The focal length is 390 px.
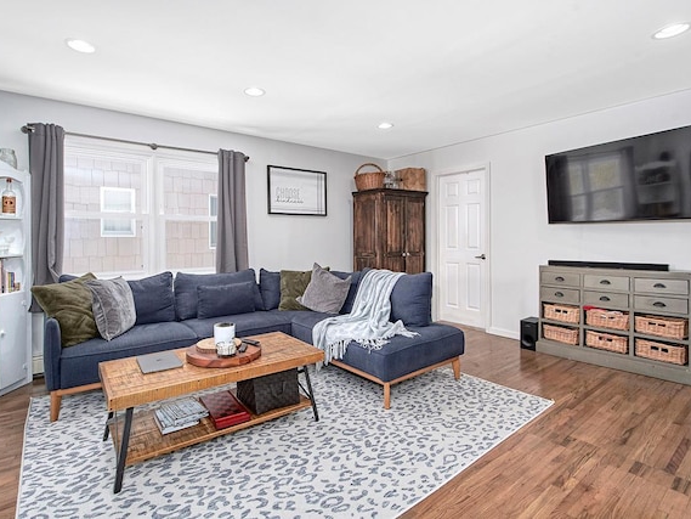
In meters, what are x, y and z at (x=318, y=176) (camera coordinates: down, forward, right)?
(-1.13, 5.32, -0.37)

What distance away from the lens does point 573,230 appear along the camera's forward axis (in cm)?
415

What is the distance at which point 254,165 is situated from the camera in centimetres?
473

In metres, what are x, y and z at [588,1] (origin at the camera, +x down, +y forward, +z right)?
(-1.35, 2.08, 1.27)

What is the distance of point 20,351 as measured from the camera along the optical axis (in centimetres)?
310

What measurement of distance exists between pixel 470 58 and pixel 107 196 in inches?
136

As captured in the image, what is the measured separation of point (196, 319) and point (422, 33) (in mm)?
2972

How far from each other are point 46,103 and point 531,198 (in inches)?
194

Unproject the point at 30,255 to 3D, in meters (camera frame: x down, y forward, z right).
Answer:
(-0.03, 3.24, -2.69)

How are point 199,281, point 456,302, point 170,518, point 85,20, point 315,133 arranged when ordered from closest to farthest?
point 170,518, point 85,20, point 199,281, point 315,133, point 456,302

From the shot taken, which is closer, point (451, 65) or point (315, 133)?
point (451, 65)

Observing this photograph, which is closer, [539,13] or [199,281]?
[539,13]

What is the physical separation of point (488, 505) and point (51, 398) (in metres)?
2.70

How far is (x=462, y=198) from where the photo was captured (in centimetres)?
527

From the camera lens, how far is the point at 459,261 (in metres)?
5.34

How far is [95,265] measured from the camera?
3700mm

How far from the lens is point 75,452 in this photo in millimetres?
2152

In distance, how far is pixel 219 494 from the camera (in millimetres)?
1823

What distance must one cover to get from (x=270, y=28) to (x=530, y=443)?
2.88 m

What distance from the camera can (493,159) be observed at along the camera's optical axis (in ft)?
15.7

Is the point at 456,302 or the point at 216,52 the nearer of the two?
the point at 216,52

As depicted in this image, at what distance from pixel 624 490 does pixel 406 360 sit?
53.5 inches

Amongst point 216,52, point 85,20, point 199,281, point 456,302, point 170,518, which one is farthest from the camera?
point 456,302
